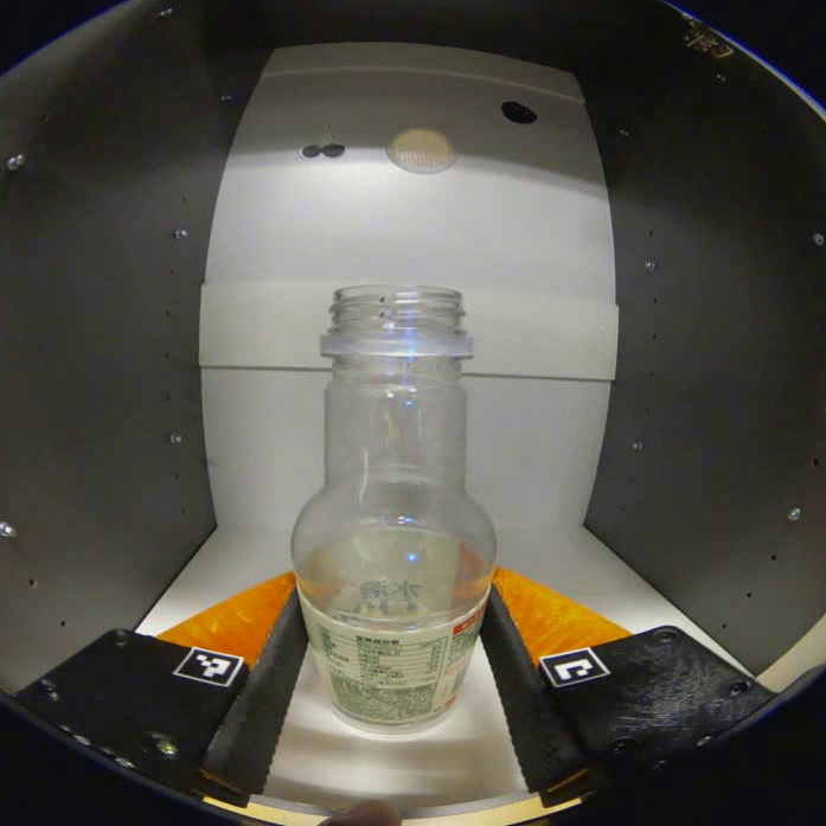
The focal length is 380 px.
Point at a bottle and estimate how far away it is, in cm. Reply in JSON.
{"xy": [394, 543], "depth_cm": 8.5}
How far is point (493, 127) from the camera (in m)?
0.259
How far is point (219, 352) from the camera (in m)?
0.269
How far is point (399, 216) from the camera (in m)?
0.268
